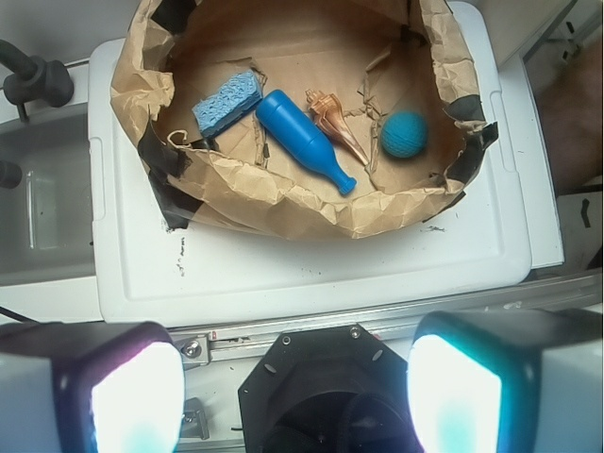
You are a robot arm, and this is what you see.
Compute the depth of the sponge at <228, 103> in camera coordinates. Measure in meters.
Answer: About 0.275 meters.
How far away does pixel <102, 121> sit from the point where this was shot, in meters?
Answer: About 0.305 meters.
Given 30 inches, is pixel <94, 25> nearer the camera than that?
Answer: Yes.
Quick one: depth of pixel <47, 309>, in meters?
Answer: About 0.304 meters.
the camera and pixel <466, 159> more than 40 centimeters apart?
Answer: No.
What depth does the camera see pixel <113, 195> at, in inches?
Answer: About 11.7 inches.
